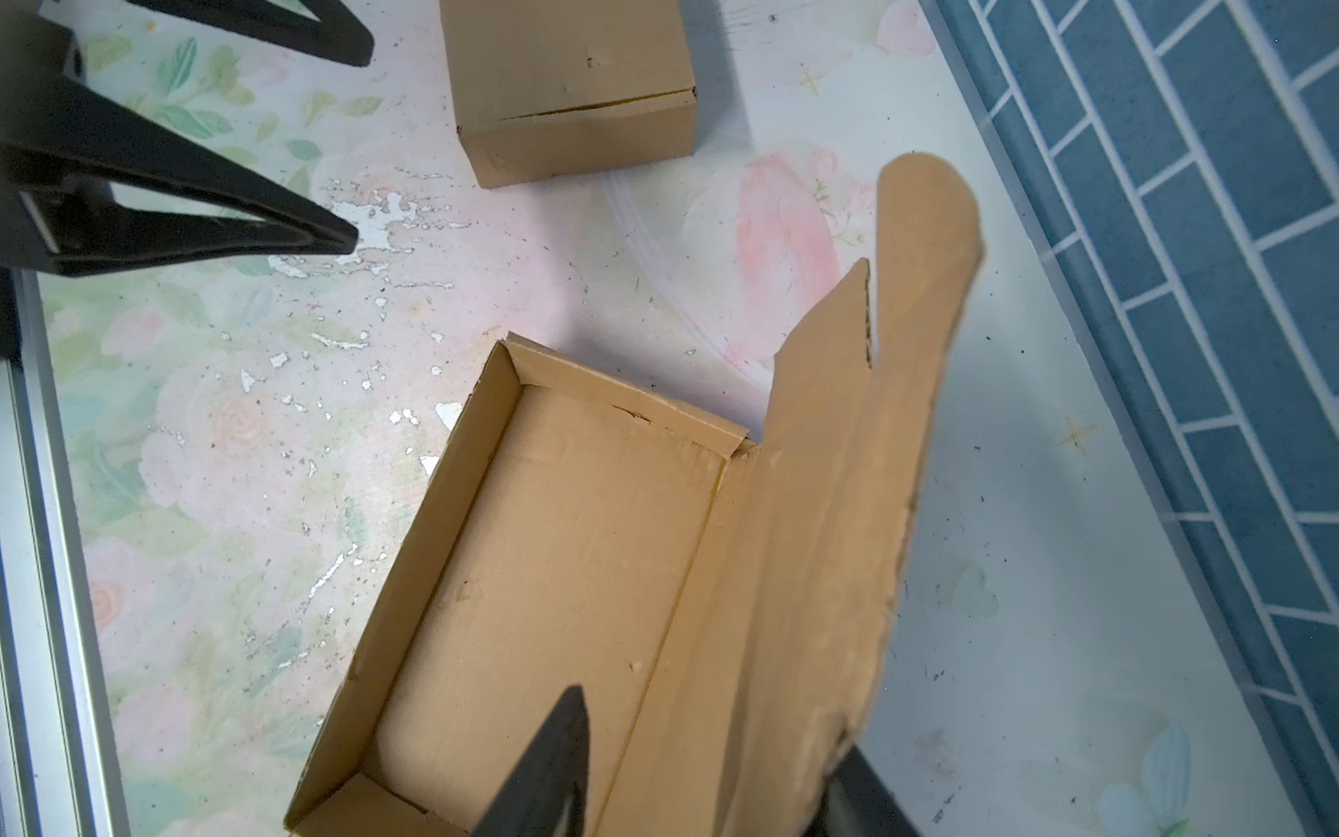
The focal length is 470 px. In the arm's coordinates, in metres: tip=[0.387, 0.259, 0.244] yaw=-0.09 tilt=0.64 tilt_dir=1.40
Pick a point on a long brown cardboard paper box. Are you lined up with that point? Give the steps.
Long brown cardboard paper box: at (630, 553)
Where the gripper would land, going straight down: (656, 579)
Error right in the picture: about -0.018 m
Error up in the picture: about 0.015 m
Picture right, in the arm's axes = (cos(yaw), sin(yaw)) = (cos(-0.09), sin(-0.09)) = (0.996, -0.090)
Picture up, in the arm's axes = (-sin(yaw), cos(yaw)) = (0.090, 0.996)
Move = error right * picture right + error up * picture up = -0.018 * (0.996, -0.090) + 0.015 * (0.090, 0.996) = (-0.017, 0.017) m
Goal = tip + move = (0.387, 0.259) + (-0.017, 0.017) = (0.370, 0.276) m
Length of the move = sqrt((-0.017)^2 + 0.017^2) = 0.024 m
Lined up (within 0.02 m)? 0.024 >= 0.02, so no
